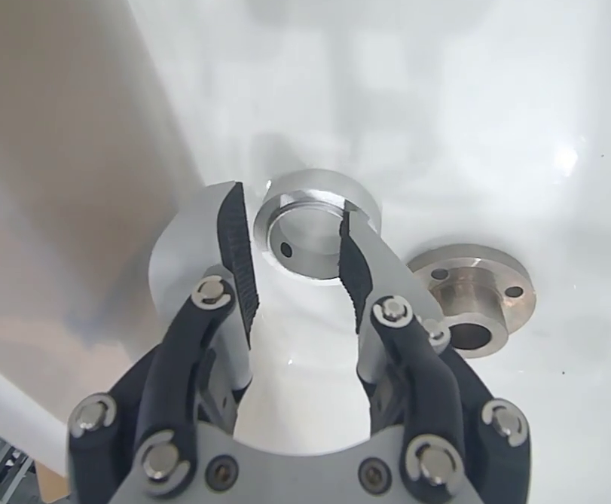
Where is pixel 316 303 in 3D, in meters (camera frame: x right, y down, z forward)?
(0.006, 0.027, 0.189)

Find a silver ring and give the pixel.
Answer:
(300, 271)

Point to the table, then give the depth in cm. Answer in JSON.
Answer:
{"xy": [507, 44], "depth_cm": 9.5}

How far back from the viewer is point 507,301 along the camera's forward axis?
0.139 meters

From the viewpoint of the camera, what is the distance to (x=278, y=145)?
0.125 metres

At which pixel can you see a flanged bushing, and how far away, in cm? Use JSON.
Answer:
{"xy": [475, 303], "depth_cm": 13.3}

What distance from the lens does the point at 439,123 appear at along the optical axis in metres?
0.113

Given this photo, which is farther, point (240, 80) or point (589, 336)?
point (589, 336)

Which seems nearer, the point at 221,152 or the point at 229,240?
the point at 229,240

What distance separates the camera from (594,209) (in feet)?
0.402

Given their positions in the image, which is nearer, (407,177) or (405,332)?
(405,332)

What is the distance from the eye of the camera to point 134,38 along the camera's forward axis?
0.338ft

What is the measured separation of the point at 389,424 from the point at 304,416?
18.3 centimetres

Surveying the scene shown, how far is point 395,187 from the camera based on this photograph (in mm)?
128

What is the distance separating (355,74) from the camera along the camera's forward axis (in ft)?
0.353

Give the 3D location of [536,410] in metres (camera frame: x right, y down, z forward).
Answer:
(0.129, 0.089, 0.205)

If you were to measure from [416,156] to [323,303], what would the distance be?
9.4 cm

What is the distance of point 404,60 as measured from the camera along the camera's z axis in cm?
10.3

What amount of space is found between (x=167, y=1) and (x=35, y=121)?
0.051 m

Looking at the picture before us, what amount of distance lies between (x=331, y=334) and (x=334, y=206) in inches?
3.88
